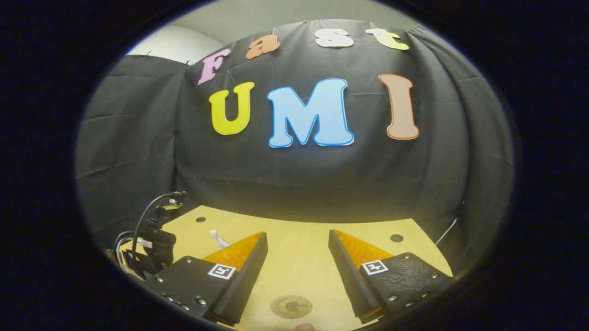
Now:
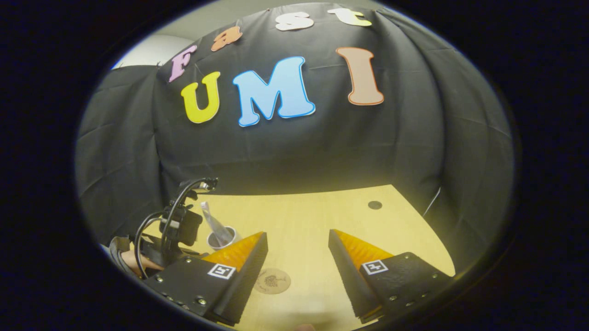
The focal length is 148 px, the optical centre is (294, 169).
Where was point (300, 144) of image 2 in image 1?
[332, 173]
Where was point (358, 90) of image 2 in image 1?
[397, 123]
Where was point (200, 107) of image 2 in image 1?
[228, 118]
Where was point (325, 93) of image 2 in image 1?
[364, 123]
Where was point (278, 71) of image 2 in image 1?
[318, 93]
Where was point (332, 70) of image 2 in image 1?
[374, 98]
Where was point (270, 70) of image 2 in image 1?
[310, 89]
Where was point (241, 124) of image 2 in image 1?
[271, 144]
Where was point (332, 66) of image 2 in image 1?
[373, 94]
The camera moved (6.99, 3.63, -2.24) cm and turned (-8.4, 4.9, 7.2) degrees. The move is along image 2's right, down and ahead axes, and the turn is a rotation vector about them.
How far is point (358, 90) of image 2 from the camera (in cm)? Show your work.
In image 1: (397, 123)
Lens distortion: too large to triangulate
Depth by eye ≈ 43.4 cm
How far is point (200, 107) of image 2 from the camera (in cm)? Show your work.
In image 1: (228, 118)
Lens distortion: too large to triangulate
Depth by eye ≈ 60.0 cm
